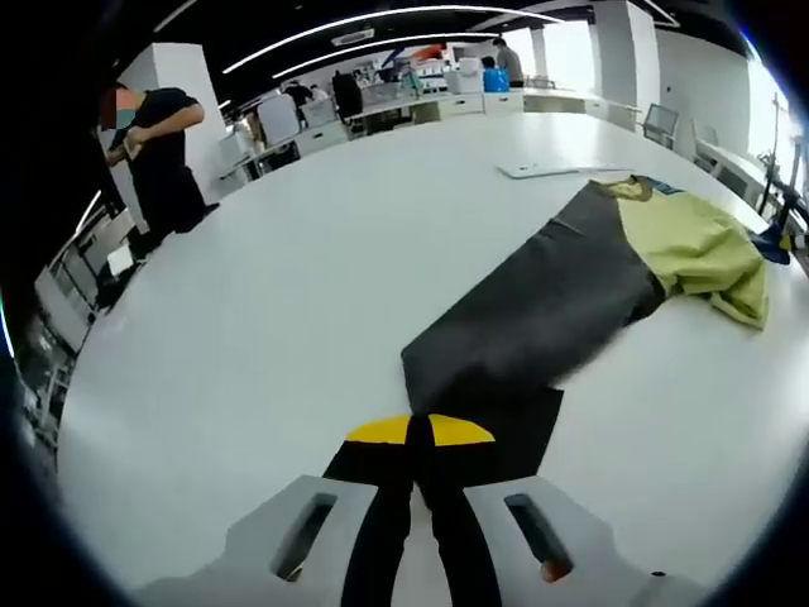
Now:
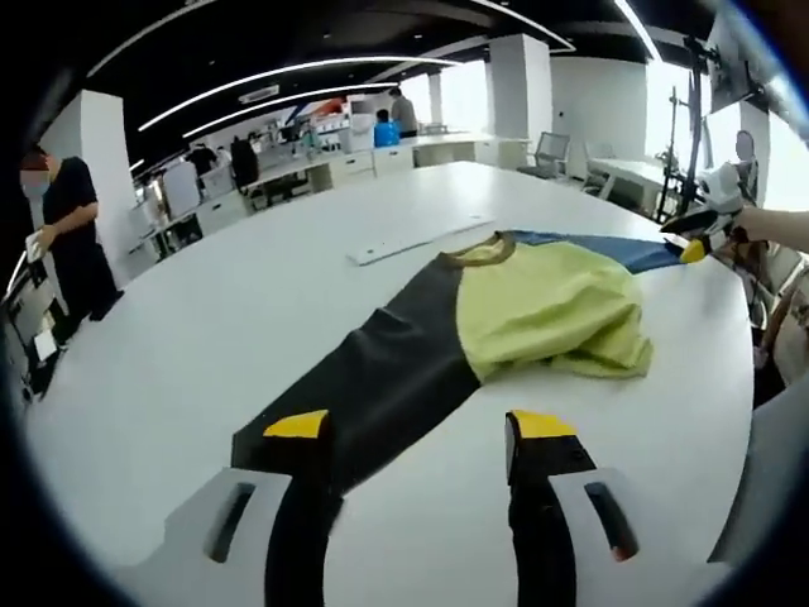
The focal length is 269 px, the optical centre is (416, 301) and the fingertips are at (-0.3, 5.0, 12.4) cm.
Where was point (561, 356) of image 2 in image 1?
[716, 293]
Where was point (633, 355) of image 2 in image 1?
[762, 307]
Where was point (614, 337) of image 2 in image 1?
[749, 286]
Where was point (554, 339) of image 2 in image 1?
[713, 269]
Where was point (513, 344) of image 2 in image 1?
[686, 264]
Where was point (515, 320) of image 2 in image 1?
[675, 247]
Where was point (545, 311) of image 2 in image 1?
[703, 240]
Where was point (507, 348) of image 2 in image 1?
[682, 266]
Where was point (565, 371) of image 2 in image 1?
[715, 307]
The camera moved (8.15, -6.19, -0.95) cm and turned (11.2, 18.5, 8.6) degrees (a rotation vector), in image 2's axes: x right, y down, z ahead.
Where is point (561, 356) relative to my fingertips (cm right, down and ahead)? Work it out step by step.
Match in image 1: (716, 293)
Lens distortion: too large to triangulate
Depth by eye: about 21.7 cm
Right of the camera: about 13.3 cm
Down from the camera: about 5.1 cm
Offset = (right, down, depth) - fingertips = (13.3, 5.1, 21.7) - (-0.3, 5.0, 12.4) = (13.6, 0.1, 9.3) cm
Between the fingers? no
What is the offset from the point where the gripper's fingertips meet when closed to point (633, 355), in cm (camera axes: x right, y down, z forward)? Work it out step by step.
Match in image 1: (762, 307)
Lens distortion: too large to triangulate
Depth by eye: about 18.4 cm
Right of the camera: about 20.2 cm
Down from the camera: about 5.1 cm
Offset = (right, down, depth) - fingertips = (20.2, 5.1, 18.4) - (-0.3, 5.0, 12.4) = (20.5, 0.1, 6.0) cm
Between the fingers? no
